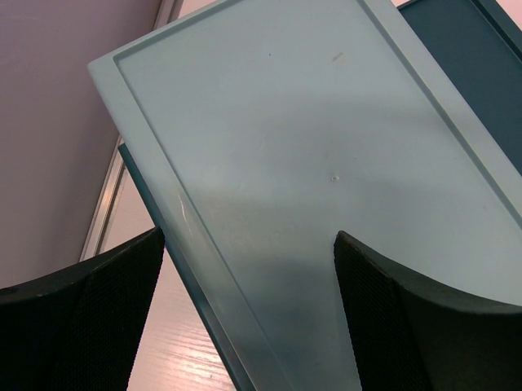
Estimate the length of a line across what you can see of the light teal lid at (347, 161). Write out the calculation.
Real span ~ 16.6 cm
Endpoints: (173, 253), (464, 100)
Span in pixels = sqrt((464 - 173)**2 + (253 - 100)**2) = 329 px
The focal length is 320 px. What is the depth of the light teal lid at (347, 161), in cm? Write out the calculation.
Depth = focal length * real span / span in pixels = 320 * 16.6 / 329 = 16.1 cm
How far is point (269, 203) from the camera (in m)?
0.152
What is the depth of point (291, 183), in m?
0.155
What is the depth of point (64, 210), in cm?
30.4
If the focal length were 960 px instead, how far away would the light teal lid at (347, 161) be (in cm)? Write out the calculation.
Depth = focal length * real span / span in pixels = 960 * 16.6 / 329 = 48.4 cm
